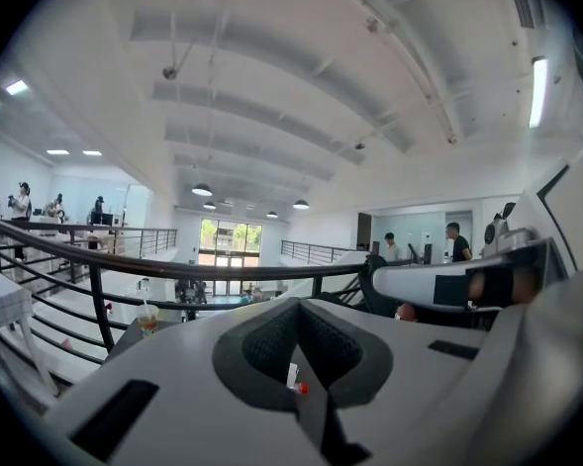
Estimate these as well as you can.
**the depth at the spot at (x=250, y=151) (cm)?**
415.7

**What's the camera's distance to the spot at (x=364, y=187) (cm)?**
430.6

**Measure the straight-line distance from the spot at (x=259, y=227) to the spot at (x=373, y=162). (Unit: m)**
5.603

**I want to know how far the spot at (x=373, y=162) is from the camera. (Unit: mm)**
3999

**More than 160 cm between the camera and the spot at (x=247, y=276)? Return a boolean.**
false

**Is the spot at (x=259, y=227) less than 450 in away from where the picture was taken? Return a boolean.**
true

